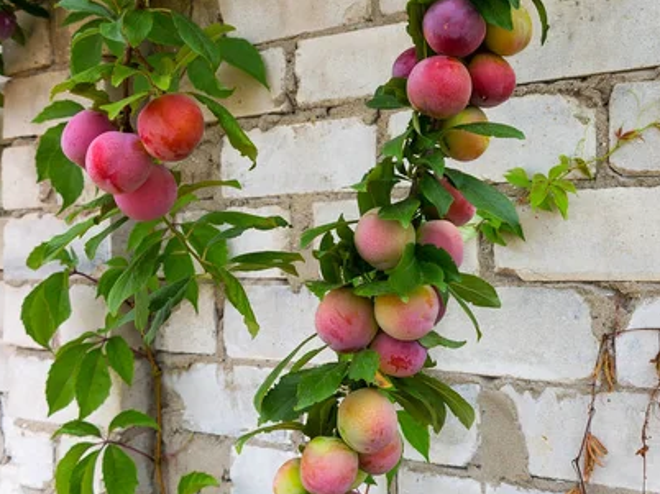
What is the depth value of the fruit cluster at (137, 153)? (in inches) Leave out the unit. 30.7
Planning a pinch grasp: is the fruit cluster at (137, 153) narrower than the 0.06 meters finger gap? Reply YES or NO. NO
